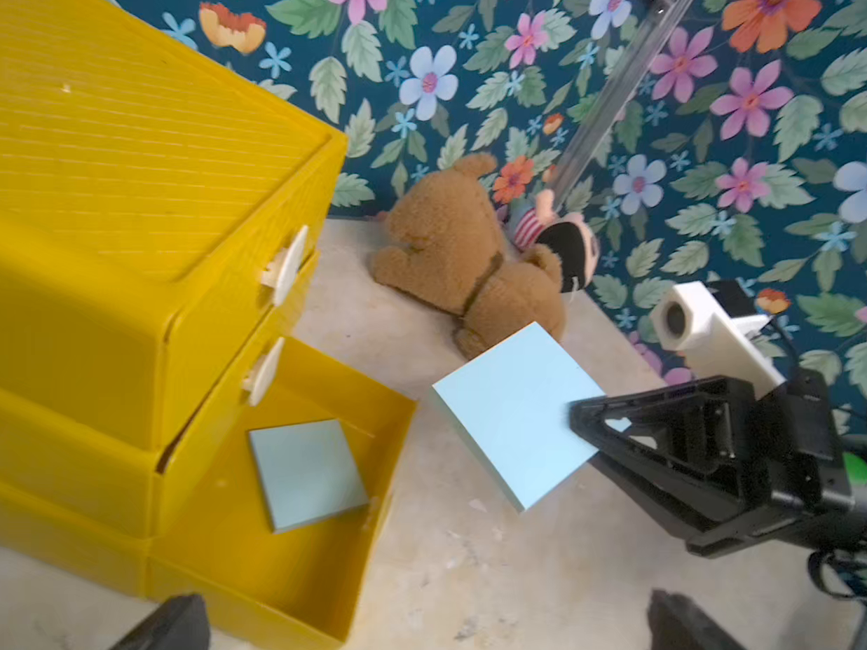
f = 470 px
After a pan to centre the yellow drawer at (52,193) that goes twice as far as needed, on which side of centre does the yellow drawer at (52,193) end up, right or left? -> right
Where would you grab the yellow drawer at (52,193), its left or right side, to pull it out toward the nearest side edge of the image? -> left
